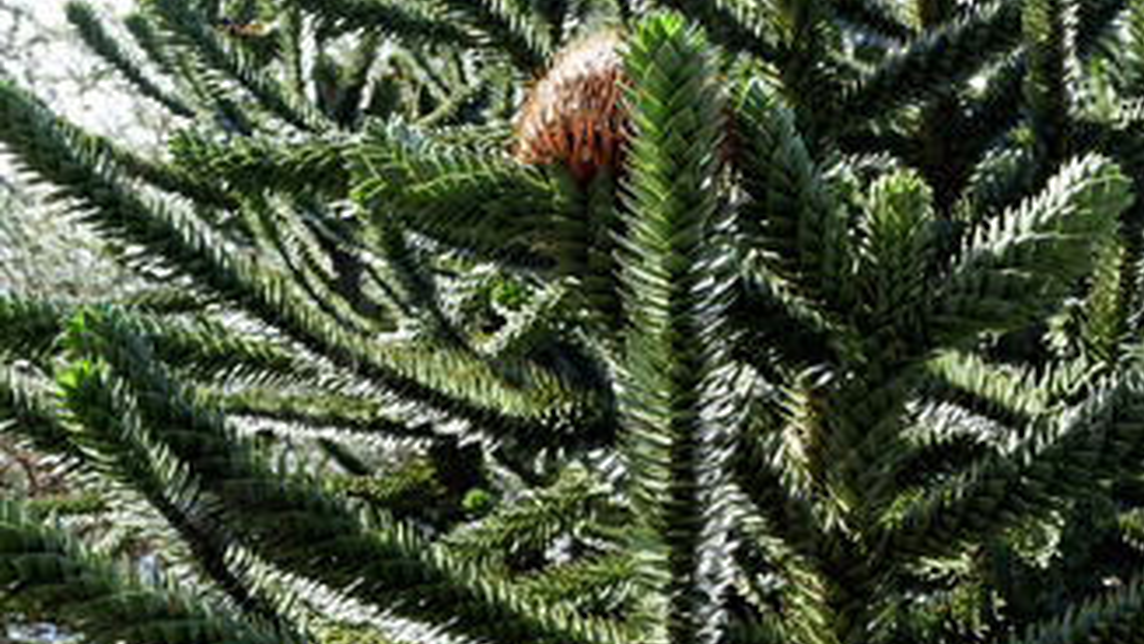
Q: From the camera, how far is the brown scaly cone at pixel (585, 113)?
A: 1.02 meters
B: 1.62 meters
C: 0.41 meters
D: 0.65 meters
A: A
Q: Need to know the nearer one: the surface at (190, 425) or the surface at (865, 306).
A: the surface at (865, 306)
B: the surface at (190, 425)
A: B
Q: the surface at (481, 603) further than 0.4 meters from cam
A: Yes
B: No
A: A
